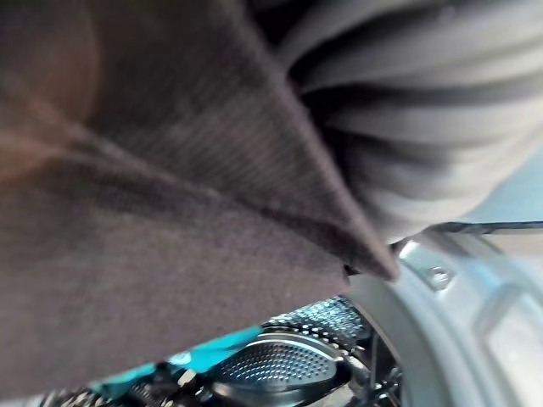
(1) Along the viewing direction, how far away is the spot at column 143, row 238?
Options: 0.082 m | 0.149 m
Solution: 0.082 m
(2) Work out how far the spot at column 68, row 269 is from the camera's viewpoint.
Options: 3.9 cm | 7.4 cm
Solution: 7.4 cm
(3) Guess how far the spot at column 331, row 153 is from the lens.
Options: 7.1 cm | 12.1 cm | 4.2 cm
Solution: 7.1 cm
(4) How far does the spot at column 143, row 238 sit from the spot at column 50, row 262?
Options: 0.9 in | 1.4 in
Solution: 0.9 in
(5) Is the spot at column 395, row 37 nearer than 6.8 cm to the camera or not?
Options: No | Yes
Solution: Yes
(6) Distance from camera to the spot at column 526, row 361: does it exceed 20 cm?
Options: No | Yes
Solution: No
